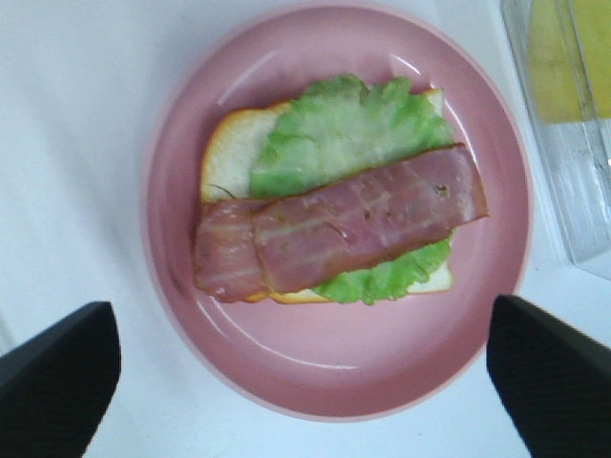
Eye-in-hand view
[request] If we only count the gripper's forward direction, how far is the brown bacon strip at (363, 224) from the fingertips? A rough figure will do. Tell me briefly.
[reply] Roughly 116 mm.
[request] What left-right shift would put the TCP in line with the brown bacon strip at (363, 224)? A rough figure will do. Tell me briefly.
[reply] Should be 32 mm to the right.
